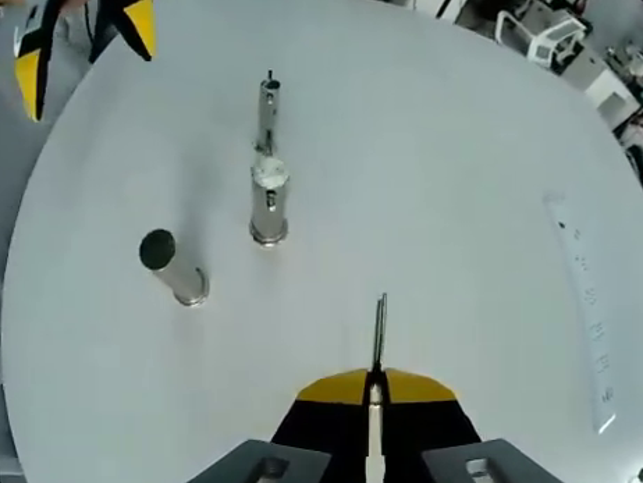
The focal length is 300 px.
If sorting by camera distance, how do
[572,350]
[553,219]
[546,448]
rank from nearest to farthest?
1. [546,448]
2. [572,350]
3. [553,219]

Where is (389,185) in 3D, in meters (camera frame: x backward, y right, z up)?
(-0.237, 0.055, 0.046)

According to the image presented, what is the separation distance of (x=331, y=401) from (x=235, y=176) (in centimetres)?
18.0

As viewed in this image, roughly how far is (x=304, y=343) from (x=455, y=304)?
0.387ft

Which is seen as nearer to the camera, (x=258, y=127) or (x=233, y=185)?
(x=233, y=185)

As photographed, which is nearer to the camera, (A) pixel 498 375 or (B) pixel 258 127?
(A) pixel 498 375

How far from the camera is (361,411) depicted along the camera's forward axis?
0.07 meters

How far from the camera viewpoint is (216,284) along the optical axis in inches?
7.19

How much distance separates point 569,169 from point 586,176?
61 millimetres

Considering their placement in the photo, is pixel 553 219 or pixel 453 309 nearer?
pixel 453 309

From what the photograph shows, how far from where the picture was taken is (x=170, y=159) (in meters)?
0.21

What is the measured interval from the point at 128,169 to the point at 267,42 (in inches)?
8.78

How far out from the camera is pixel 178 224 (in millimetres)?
193

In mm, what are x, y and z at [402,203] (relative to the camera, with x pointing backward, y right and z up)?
(-232, 66, 31)

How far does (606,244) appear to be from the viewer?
281mm

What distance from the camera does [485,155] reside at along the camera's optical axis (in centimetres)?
28.2

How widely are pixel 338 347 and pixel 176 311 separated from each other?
4.27 inches

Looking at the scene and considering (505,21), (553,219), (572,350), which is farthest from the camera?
(505,21)

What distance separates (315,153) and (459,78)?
0.917 ft

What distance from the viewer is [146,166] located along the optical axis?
20.6cm

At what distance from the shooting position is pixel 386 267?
20.7 cm

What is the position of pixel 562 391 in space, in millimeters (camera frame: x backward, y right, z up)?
(-184, 226, -150)

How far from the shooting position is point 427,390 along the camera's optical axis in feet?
0.27
